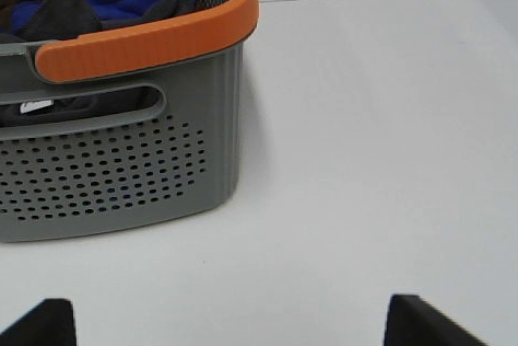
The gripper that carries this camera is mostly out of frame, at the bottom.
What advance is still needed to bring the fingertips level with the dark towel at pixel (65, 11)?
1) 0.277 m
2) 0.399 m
2
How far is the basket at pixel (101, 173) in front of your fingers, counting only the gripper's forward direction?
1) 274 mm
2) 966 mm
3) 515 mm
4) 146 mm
1
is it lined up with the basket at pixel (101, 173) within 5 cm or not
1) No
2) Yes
1
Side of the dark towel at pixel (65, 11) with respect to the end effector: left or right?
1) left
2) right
1
